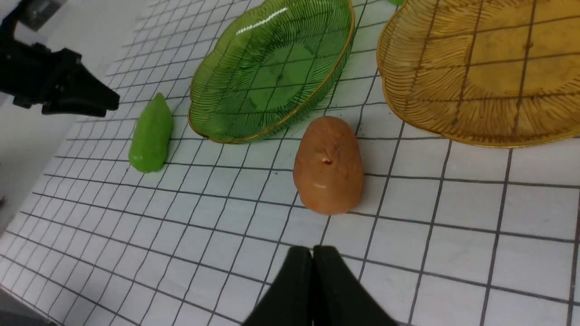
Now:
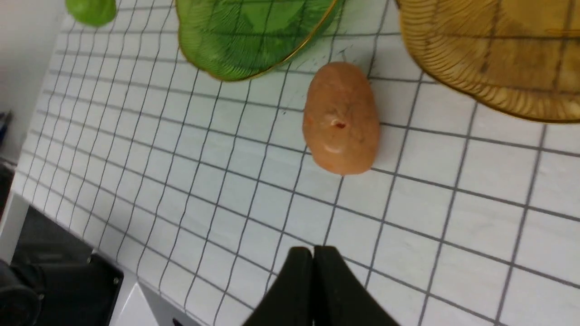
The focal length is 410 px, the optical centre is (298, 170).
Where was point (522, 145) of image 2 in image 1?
[490, 181]
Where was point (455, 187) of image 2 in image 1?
[432, 222]
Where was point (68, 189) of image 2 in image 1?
[44, 264]
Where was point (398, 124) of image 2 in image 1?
[380, 174]
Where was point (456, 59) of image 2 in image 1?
[431, 115]
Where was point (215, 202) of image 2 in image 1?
[198, 261]
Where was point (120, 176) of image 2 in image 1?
[104, 247]
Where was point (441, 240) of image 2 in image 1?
[421, 271]
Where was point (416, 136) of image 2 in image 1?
[396, 182]
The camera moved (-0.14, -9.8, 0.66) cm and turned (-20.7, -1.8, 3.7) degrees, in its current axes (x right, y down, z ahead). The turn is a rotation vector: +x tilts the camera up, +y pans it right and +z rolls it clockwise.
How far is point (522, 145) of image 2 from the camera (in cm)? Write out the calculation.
Match in image 1: (490, 181)
Lens distortion: small
Corrected for the turn = (490, 181) rotated by (20.7, 1.8, -3.7) degrees = (514, 12)
Disparity in y = 12 − 145 = -133 px
Pixels from centre = 12 − 170 = -158 px
Depth = (focal length × move down − pixels from centre × move ahead) ÷ disparity = (410 × (-9.8) − (-158) × 0.66) ÷ (-133) = (-4018 − (-104.28)) ÷ (-133) = -3913.72 ÷ (-133) = 29.4 cm
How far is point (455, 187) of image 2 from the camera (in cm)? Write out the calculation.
Match in image 1: (432, 222)
Lens distortion: small
Corrected for the turn = (432, 222) rotated by (20.7, 1.8, -3.7) degrees = (448, 62)
Disparity in y = 62 − 187 = -125 px
Pixels from centre = 62 − 170 = -108 px
Depth = (focal length × move down − pixels from centre × move ahead) ÷ disparity = (410 × (-9.8) − (-108) × 0.66) ÷ (-125) = (-4018 − (-71.28)) ÷ (-125) = -3946.72 ÷ (-125) = 31.6 cm
